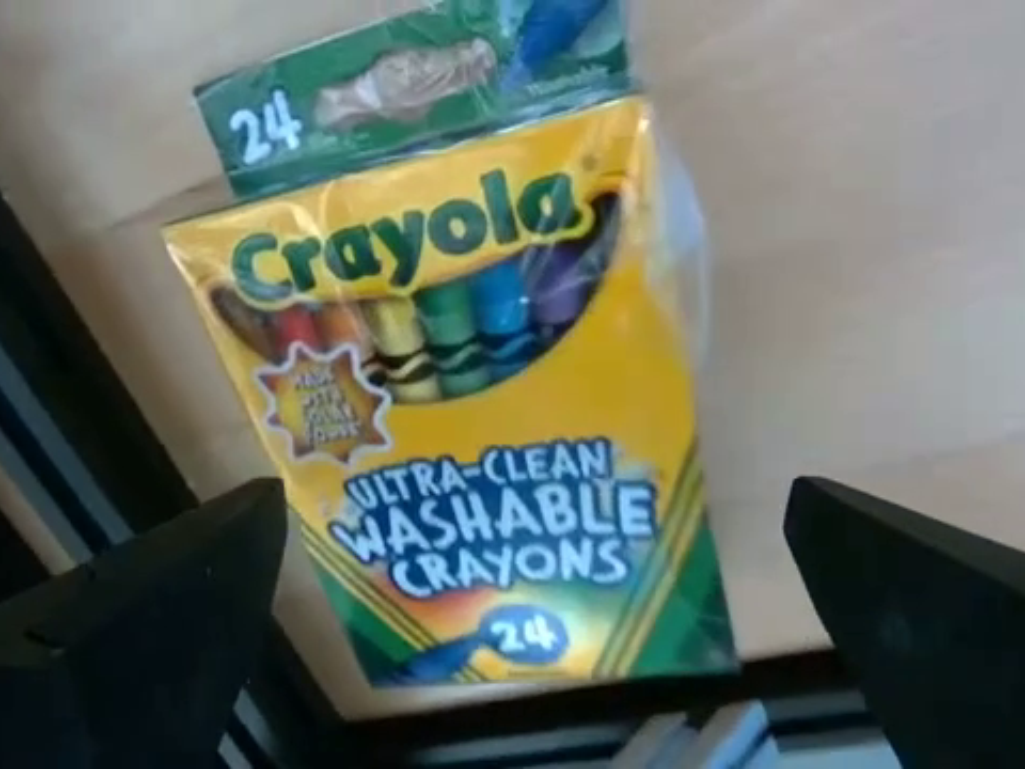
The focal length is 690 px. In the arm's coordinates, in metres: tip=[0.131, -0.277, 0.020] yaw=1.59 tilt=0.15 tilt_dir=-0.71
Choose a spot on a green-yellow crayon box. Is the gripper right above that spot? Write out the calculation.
Green-yellow crayon box: at (477, 406)
Spot straight below the gripper: (525, 491)
Gap right in the picture: about -0.008 m
Gap up in the picture: about 0.015 m
Picture right, in the arm's axes = (cos(yaw), sin(yaw)) = (cos(1.59), sin(1.59)) = (-0.019, 1.000)
Picture up, in the arm's axes = (-sin(yaw), cos(yaw)) = (-1.000, -0.019)
Move = gap right * picture right + gap up * picture up = -0.008 * (-0.019, 1.000) + 0.015 * (-1.000, -0.019) = (-0.015, -0.008) m
New position = tip + move = (0.131, -0.277) + (-0.015, -0.008) = (0.116, -0.285) m
Distance to move = sqrt((-0.015)^2 + (-0.008)^2) = 0.017 m
Lined up (within 0.02 m)? 0.017 < 0.02, so yes
